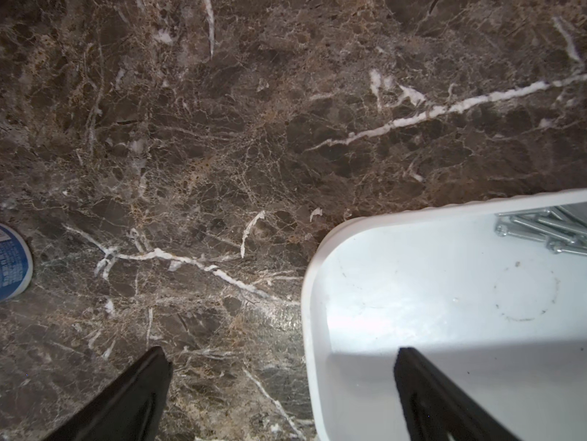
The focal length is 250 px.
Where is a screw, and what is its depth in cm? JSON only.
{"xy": [504, 230], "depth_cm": 18.8}
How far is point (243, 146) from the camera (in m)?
0.195
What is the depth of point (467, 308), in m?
0.198
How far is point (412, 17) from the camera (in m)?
0.174
